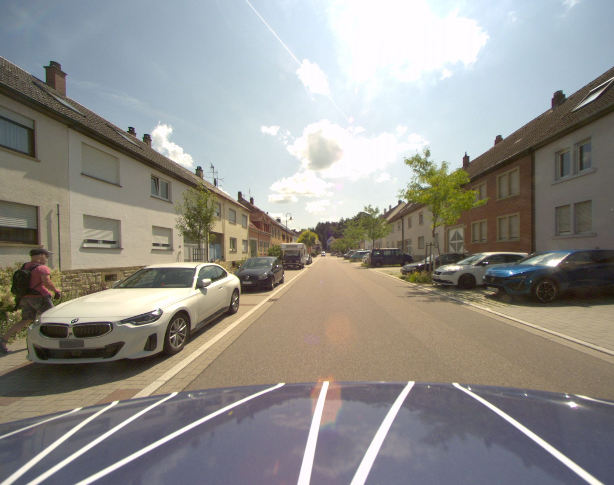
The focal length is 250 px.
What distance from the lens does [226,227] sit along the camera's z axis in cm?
2436

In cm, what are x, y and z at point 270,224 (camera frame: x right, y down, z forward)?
(-564, -280, 4079)

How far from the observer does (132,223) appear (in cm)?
1338

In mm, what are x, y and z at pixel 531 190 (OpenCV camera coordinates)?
(13191, -3031, 13901)

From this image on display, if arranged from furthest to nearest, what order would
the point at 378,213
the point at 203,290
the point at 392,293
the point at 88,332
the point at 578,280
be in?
the point at 378,213, the point at 392,293, the point at 578,280, the point at 203,290, the point at 88,332

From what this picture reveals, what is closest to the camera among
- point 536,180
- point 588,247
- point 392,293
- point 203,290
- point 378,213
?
point 203,290

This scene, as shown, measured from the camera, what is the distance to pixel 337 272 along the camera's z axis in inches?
808

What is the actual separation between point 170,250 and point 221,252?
746 cm

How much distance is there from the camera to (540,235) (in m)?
13.2

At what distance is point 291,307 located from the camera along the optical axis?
798 cm

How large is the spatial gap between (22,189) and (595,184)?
22.1 meters

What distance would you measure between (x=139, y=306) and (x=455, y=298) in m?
9.11

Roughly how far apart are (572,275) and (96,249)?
17.2 m

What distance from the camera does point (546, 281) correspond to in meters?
6.65

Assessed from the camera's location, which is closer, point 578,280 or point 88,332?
point 88,332

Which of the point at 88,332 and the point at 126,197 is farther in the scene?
the point at 126,197

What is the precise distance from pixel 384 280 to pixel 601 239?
9681mm

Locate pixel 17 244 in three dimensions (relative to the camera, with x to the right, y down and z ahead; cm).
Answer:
(-921, 11, 889)

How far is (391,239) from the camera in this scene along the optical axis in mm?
44841

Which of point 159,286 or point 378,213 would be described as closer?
point 159,286

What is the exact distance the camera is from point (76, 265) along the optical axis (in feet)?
34.2

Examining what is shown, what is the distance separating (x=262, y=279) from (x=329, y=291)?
9.57 feet

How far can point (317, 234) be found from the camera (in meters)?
49.5
